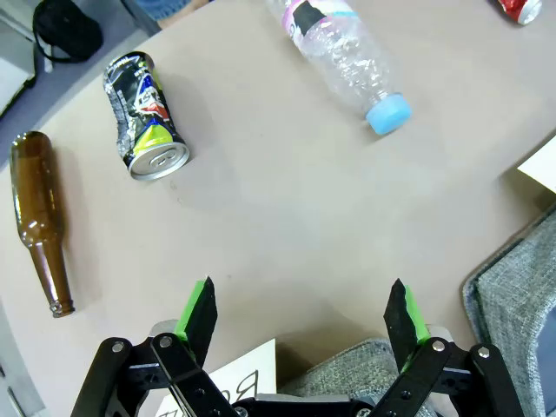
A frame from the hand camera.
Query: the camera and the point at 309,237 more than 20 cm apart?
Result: Yes
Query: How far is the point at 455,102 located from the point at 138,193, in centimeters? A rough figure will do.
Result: 30 cm
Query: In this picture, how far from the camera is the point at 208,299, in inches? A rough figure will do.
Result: 5 in
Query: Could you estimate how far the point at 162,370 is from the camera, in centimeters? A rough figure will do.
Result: 9 cm
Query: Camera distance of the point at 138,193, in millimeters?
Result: 273 mm
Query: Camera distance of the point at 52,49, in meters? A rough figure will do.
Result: 1.29 m
